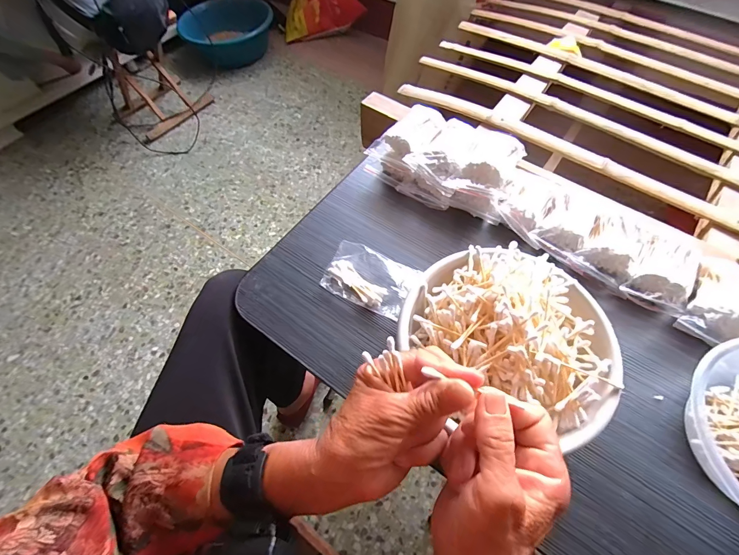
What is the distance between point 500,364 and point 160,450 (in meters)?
0.293

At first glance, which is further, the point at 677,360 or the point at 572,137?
the point at 572,137

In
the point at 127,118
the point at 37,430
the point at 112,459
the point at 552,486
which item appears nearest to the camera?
the point at 552,486

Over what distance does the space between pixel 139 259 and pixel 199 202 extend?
25.7 centimetres

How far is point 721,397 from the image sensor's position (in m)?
0.330

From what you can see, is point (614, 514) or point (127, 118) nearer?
point (614, 514)

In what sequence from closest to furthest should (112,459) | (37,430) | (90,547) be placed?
(90,547), (112,459), (37,430)

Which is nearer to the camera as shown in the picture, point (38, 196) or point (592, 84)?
point (592, 84)

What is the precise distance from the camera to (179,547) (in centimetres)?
26.4

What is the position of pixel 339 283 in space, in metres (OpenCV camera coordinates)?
(-0.035, 0.007, 0.399)

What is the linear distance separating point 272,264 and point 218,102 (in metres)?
1.280

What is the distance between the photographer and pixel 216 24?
1.436m

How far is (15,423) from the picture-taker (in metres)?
0.807

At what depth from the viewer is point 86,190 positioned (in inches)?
45.58

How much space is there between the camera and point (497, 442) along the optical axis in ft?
0.666

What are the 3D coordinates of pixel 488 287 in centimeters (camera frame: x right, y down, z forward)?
(11.3, 0.9, 32.1)

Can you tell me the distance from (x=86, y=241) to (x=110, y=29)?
61.1 cm

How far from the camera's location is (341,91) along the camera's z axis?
4.513 feet

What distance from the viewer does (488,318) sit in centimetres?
31.7

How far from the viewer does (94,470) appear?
0.902 feet

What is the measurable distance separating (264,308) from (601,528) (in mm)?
386

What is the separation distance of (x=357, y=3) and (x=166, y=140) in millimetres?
1029

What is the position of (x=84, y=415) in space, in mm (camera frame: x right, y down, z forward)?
(-685, 332, 823)
